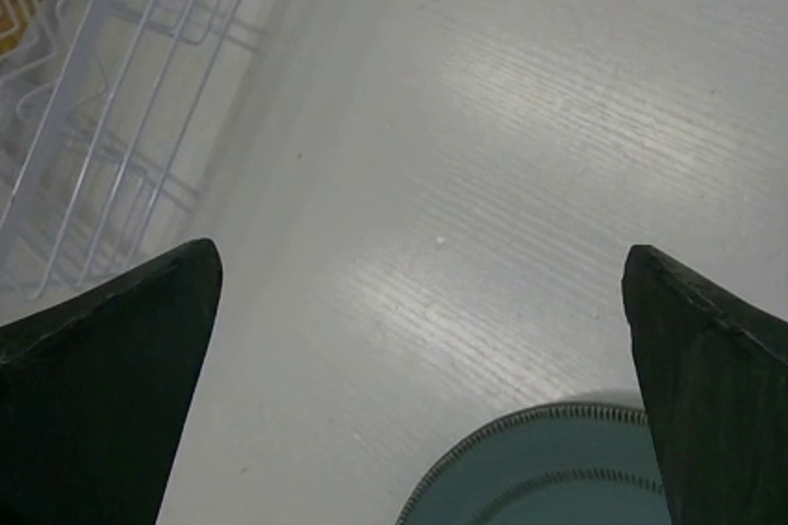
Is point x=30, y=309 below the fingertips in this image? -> yes
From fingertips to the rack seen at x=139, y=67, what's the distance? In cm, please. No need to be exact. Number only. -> 43
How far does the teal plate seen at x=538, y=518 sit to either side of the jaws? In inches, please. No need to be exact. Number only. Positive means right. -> 2
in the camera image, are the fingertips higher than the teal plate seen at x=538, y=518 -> yes
